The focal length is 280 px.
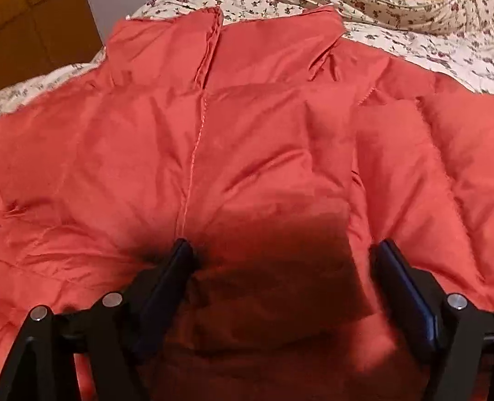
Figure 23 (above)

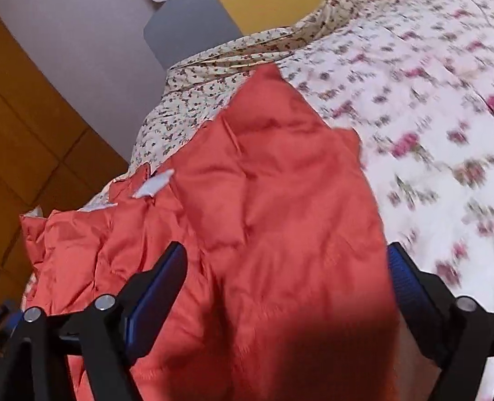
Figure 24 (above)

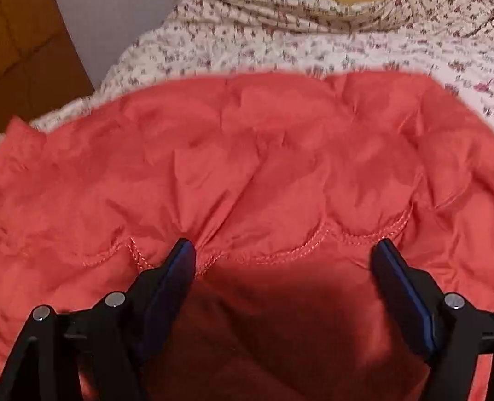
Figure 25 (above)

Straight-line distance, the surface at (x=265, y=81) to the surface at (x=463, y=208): 14 centimetres.
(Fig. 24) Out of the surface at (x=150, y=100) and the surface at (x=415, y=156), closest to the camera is the surface at (x=415, y=156).
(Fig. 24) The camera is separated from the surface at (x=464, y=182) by 16 centimetres.
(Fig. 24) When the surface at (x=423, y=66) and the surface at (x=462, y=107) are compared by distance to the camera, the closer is the surface at (x=462, y=107).
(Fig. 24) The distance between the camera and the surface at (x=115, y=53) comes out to 140 centimetres.
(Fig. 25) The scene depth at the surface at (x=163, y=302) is 8 centimetres.
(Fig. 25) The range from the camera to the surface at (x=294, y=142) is 15 centimetres.
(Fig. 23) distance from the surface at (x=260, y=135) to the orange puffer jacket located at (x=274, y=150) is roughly 1 centimetre
